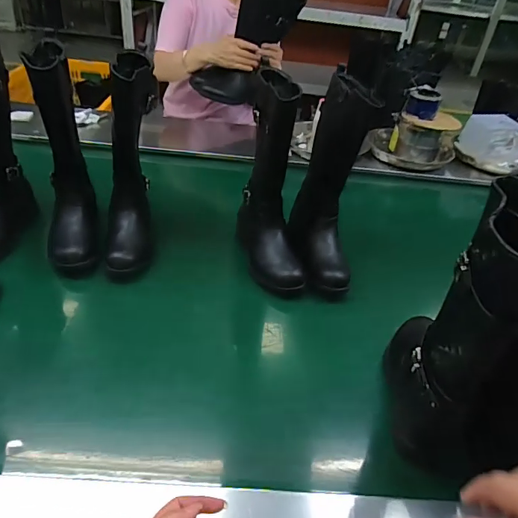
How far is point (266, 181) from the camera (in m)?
0.66
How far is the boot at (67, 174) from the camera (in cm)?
70.6
